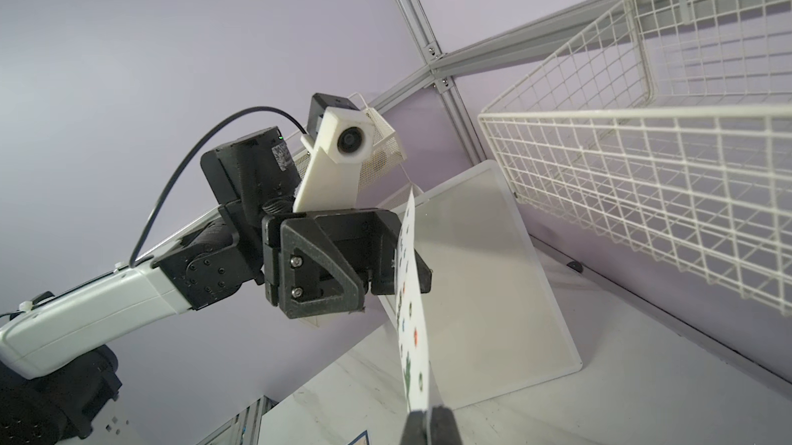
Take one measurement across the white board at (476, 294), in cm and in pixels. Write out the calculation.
Physical span ~ 30.6 cm
Edge pixels: (434, 188), (515, 390)
Apparent span = sqrt((515 - 434)**2 + (390 - 188)**2) = 218 px
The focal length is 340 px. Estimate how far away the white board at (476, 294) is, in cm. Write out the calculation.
Depth = focal length * physical span / apparent span = 340 * 30.6 / 218 = 47.7 cm
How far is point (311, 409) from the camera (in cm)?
70.1
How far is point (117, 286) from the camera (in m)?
0.319
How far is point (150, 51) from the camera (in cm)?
55.9
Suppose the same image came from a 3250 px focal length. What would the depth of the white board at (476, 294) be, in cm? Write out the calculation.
Depth = focal length * physical span / apparent span = 3250 * 30.6 / 218 = 456.2 cm
